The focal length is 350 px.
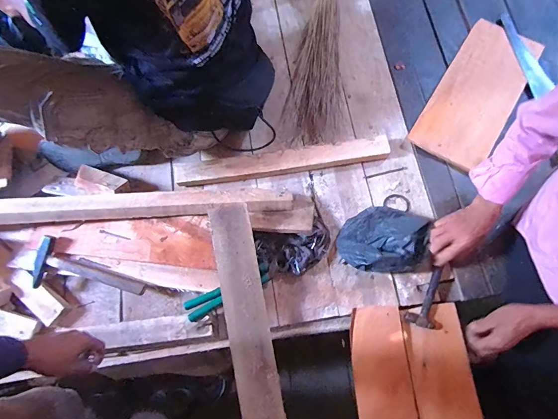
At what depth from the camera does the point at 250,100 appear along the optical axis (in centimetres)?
82.8

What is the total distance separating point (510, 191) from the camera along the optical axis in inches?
28.76

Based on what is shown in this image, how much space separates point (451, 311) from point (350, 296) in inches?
8.95

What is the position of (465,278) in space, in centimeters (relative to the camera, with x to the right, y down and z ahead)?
(44.0, 16.3, 82.9)

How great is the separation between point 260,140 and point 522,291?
699 millimetres

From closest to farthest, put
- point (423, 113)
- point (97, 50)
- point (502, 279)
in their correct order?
point (502, 279) → point (423, 113) → point (97, 50)

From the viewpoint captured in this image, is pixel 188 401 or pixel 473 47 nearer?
pixel 473 47

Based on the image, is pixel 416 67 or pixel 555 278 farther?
pixel 416 67

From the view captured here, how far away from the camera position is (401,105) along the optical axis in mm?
981

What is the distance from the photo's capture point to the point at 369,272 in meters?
0.84

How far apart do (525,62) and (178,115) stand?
95.0cm

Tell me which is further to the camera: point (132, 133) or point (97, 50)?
point (97, 50)

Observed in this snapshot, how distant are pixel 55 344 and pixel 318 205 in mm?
613

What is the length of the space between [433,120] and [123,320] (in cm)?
92.4

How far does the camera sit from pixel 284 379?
4.080ft

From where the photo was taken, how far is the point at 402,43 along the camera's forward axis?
104.2 cm

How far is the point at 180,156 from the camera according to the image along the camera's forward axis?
0.91 m

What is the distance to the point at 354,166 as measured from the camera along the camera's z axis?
0.93 meters

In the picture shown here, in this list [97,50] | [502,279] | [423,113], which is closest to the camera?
[502,279]

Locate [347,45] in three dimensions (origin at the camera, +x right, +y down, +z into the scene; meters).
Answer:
(0.197, -0.468, 1.003)

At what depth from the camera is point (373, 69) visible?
39.72 inches

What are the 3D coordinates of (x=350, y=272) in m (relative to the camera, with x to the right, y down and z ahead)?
(0.171, 0.152, 0.840)

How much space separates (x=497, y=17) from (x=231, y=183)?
92.1cm
